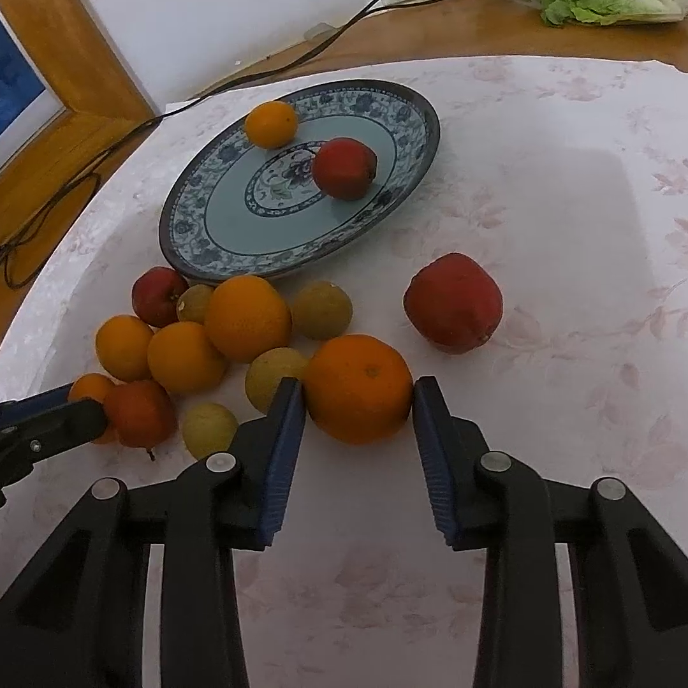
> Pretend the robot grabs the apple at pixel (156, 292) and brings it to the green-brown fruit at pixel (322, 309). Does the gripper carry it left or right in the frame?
right
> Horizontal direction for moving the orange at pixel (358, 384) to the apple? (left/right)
left
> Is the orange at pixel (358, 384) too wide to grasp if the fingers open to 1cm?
yes
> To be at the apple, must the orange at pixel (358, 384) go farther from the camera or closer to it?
farther
